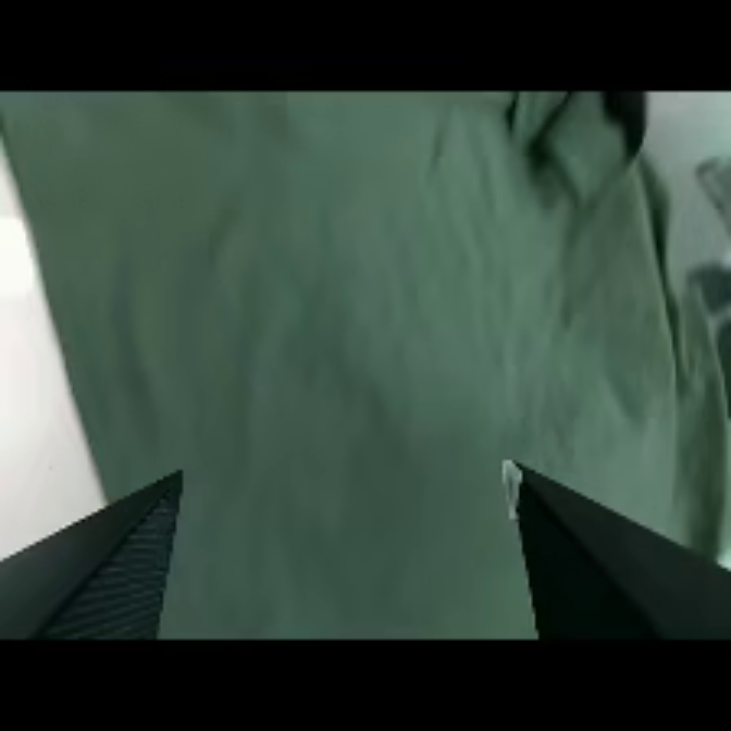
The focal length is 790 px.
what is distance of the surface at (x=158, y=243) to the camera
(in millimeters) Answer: 385
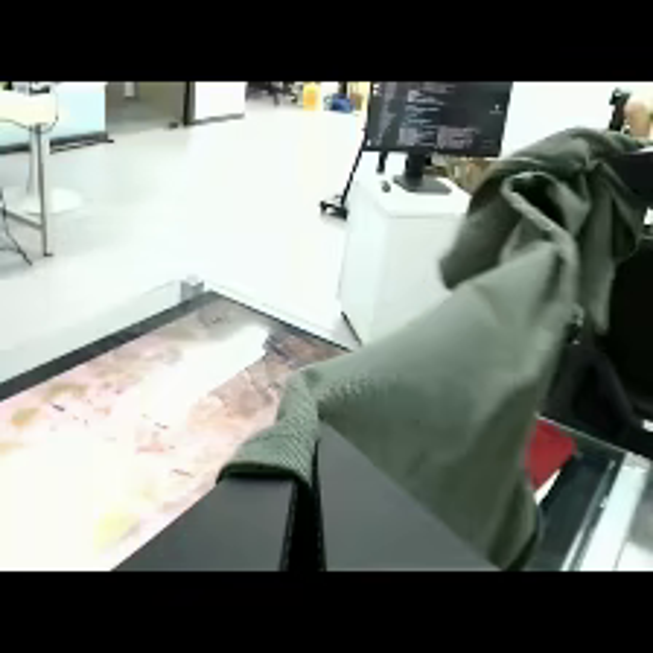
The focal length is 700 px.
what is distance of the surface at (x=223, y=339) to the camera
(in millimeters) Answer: 1375
